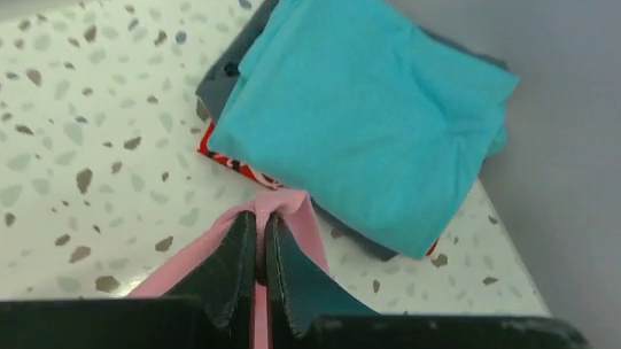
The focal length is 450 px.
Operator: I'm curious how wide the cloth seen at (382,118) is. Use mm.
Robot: Something like 213 millimeters.
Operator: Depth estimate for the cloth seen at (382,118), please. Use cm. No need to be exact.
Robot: 38 centimeters, roughly.
